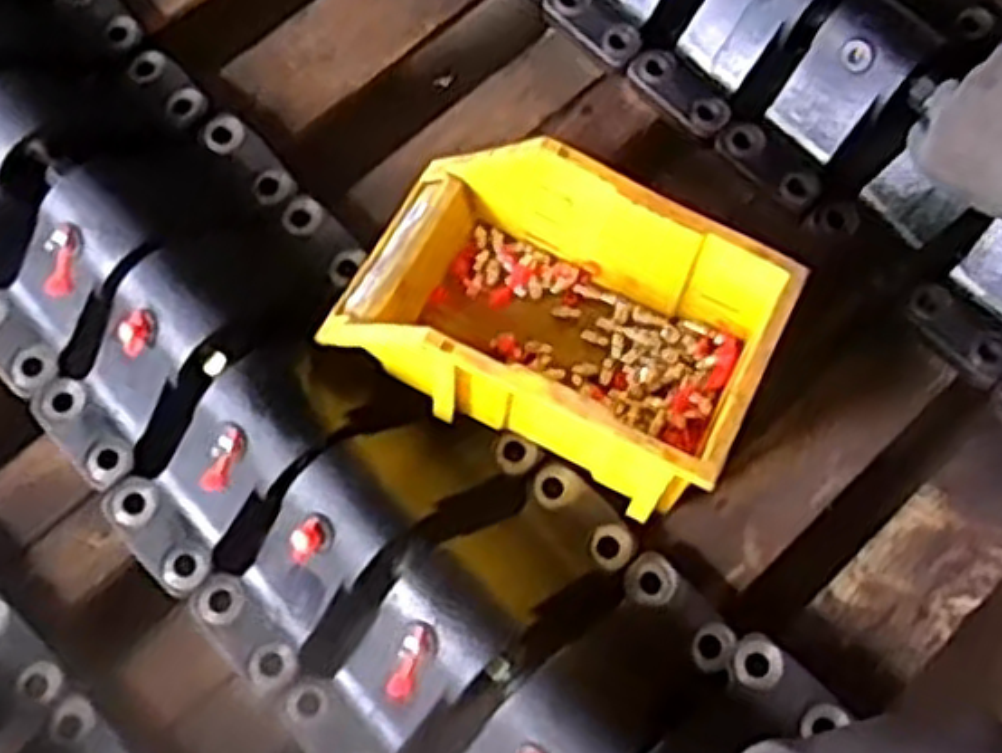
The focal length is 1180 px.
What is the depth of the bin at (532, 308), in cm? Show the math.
Edge pixels: (392, 217), (752, 405)
Actual span ≈ 24.4 cm
Span in the image = √((752 - 392)² + (405 - 217)²) = 406 px
Depth = focal length · actual span / span in the image = 1180 · 24.4 / 406 = 70.9 cm
